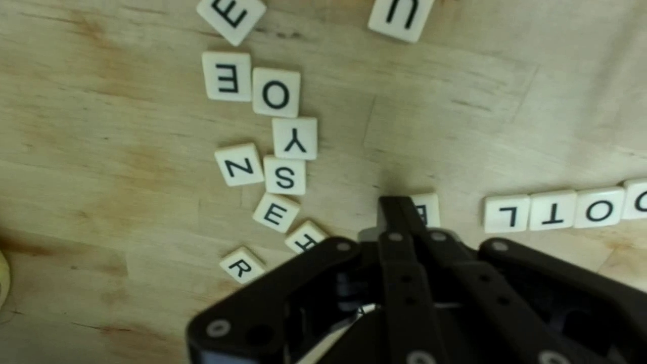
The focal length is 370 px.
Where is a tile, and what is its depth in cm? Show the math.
Location: (277, 82)
Opposite edges: (273, 116), (278, 69)
Size in pixels = √((278 − 273)² + (116 − 69)²) = 47 px
Actual size ≈ 1.9 cm
Depth = focal length × actual size / size in pixels = 370 × 1.9 / 47 = 15.0 cm
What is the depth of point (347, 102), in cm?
15.1
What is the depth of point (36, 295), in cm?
23.7
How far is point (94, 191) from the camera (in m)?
0.188
